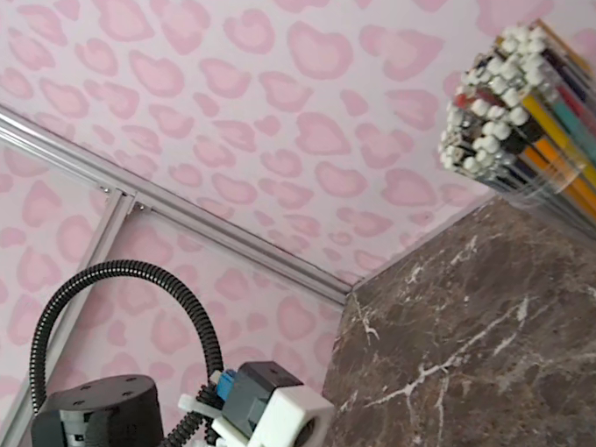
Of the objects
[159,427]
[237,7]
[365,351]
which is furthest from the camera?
[365,351]

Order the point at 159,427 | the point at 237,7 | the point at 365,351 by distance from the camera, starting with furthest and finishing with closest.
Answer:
the point at 365,351 → the point at 237,7 → the point at 159,427

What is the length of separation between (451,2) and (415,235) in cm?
35.7

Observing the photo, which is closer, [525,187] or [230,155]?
[525,187]

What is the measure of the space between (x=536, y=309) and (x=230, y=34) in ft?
1.35

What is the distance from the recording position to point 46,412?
313 mm

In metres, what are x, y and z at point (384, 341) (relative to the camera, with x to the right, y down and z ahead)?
(0.110, 0.146, 0.758)

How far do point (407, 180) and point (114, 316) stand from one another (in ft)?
1.54

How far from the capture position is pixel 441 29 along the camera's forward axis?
57.4cm

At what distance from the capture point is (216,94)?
2.422ft

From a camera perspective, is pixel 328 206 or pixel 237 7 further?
pixel 328 206

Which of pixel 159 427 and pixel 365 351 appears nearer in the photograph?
pixel 159 427

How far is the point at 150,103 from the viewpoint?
31.08 inches

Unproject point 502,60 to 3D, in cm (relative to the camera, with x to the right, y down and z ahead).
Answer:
(10.8, -8.0, 32.6)

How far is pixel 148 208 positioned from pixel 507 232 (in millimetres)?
551

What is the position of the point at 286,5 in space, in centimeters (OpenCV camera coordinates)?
(-1.3, -20.1, 60.8)

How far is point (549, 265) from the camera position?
52.2 cm

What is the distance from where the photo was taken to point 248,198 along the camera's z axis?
0.89 meters

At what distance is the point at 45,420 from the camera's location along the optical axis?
0.31m

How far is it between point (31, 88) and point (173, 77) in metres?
0.24

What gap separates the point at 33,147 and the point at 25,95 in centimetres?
7.8

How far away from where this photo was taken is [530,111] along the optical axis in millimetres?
303

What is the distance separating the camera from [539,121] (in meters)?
0.30
